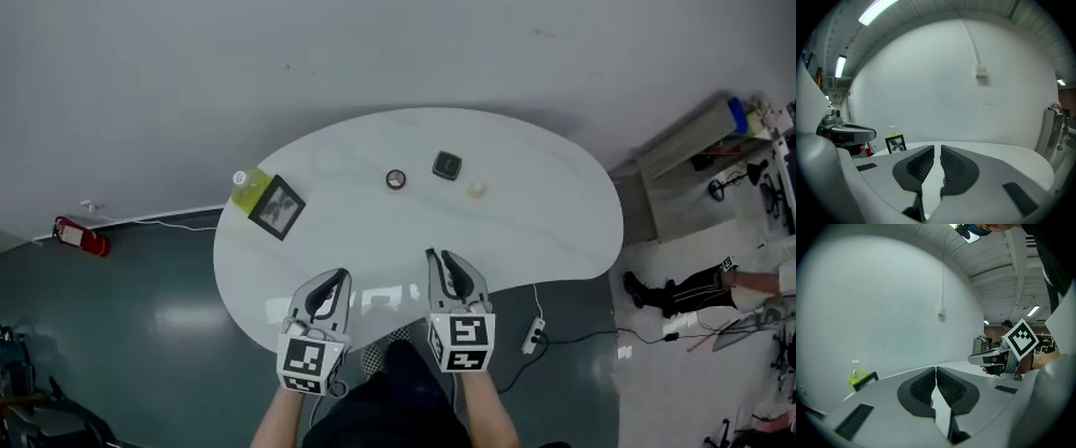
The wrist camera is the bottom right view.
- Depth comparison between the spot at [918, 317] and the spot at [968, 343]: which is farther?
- the spot at [968, 343]
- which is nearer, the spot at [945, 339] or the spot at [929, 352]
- the spot at [929, 352]
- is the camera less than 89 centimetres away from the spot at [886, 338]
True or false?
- true
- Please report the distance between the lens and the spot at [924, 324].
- about 62.2 centimetres
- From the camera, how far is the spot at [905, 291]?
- about 48.9 centimetres
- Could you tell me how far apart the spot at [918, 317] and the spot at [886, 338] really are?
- about 32.3 centimetres
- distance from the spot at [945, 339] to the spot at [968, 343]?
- about 65.8 centimetres
